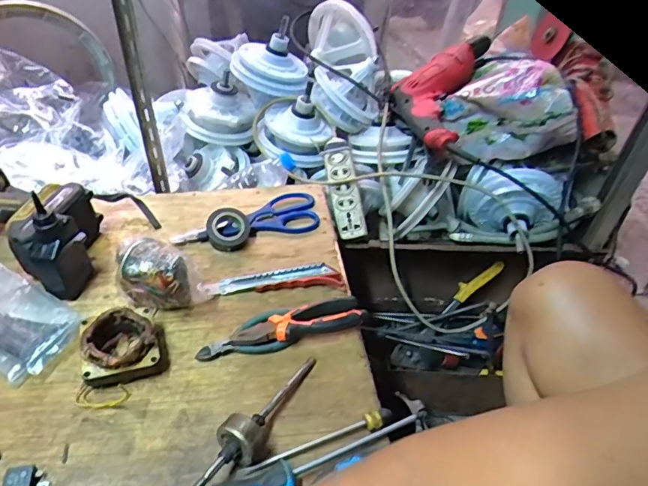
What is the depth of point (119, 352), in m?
0.518
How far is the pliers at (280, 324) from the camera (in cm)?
58.3
